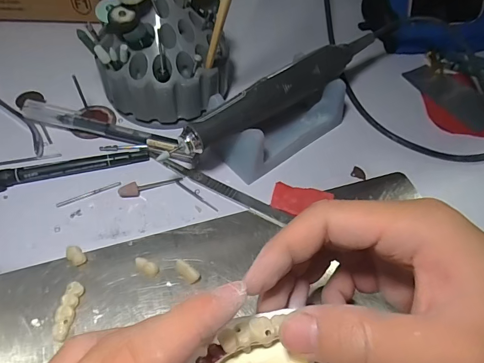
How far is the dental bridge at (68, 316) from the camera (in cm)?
20.7
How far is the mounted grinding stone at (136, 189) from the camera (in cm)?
26.1
